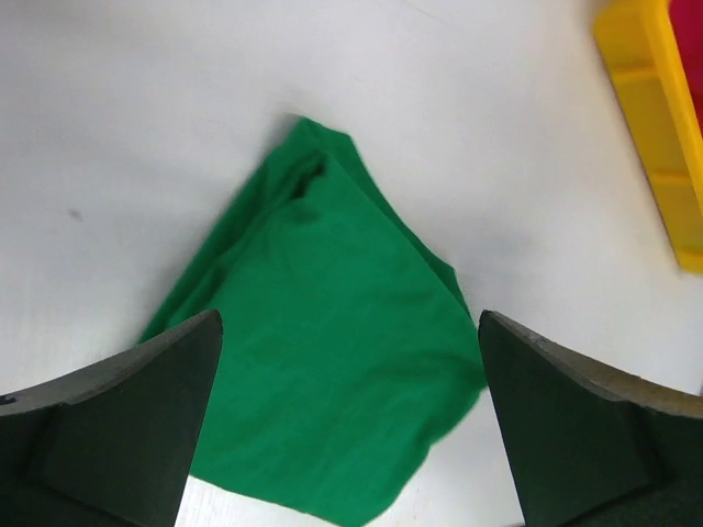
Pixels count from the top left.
### I want the depth gap: how far behind the spot at pixel (48, 331) is the green t-shirt @ (331, 373)?
8.1 cm

### I want the depth gap: how far behind the spot at pixel (289, 256) is the yellow tray @ (659, 143)?
12.8 cm

### I want the depth gap: how far behind the spot at pixel (91, 472) is the spot at pixel (107, 190)?
14.9 cm

### I want the depth gap: how far behind the spot at pixel (22, 181) is the spot at pixel (581, 342)?
26.2 cm

### What's the z-distance of the spot at pixel (291, 315) from the camera?
28.3 cm

### distance the yellow tray @ (659, 143) and the green t-shirt @ (331, 373)
37.4 cm

### In the actual world, the spot at pixel (107, 190) is how far from the spot at pixel (291, 315)?
12.9 cm

